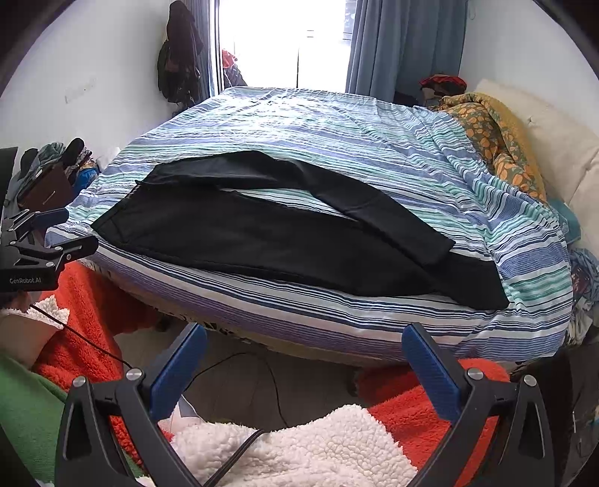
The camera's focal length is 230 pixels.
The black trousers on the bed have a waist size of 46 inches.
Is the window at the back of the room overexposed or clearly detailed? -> Overexposed
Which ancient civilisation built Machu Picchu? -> The Inca
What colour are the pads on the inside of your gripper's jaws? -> Blue
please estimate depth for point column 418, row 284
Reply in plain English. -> Roughly 34.7 centimeters.
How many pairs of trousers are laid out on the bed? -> One
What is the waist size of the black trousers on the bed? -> 46 inches
